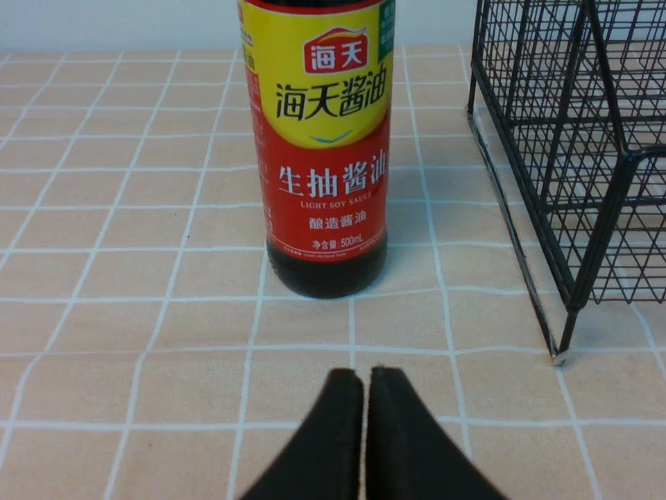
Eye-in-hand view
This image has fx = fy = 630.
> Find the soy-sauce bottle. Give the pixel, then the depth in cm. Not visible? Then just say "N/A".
325,149, 26.0 cm
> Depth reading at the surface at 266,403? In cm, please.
27.7 cm
